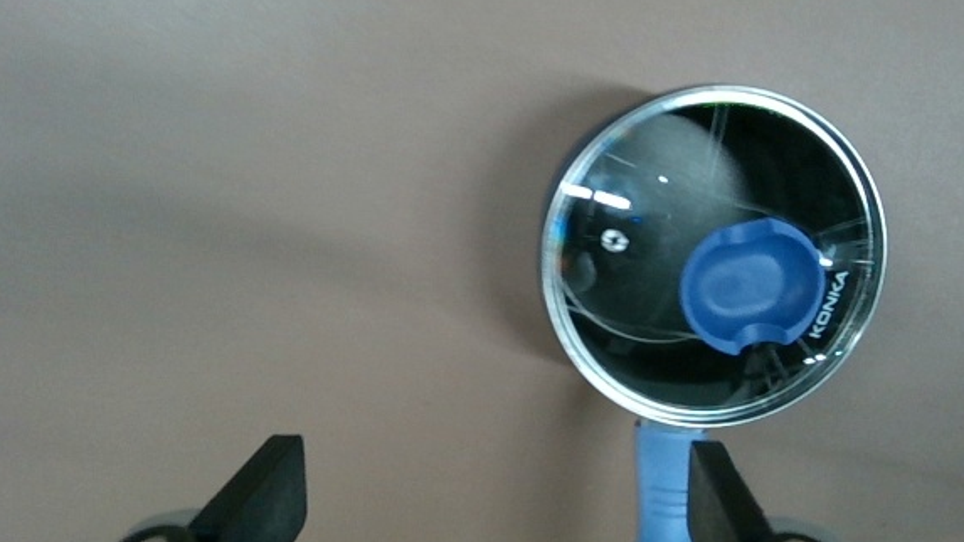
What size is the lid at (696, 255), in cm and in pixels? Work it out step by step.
Real span ~ 16.8 cm
Edge pixels: (542, 255), (884, 255)
Span in pixels = 884 - 542 = 342 px
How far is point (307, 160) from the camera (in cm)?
38.4
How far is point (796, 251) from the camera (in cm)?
27.2
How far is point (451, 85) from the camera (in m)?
0.382
